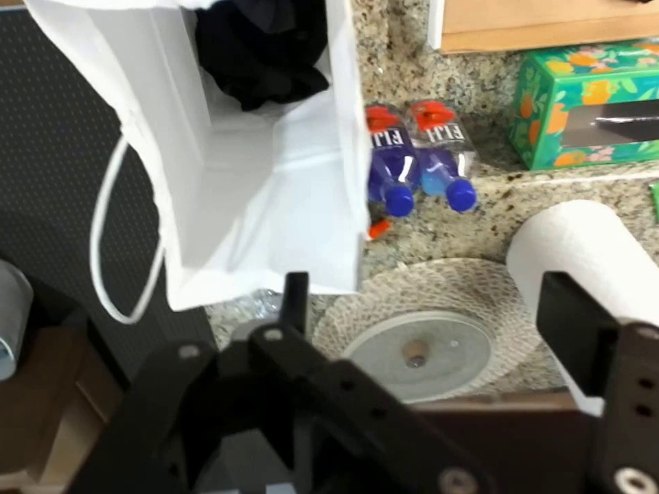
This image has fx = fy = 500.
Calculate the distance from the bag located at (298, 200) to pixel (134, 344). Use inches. Best guess: 72.8 in.
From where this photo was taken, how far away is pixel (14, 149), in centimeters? Pixel (14, 149) sits about 149.7 cm away.
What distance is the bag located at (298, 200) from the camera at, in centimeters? The bag located at (298, 200) sits about 44.9 cm away.
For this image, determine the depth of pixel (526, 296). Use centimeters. Around 63.2 cm.
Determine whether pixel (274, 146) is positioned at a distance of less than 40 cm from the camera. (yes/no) no
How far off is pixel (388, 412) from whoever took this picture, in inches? It's about 3.4 in away.
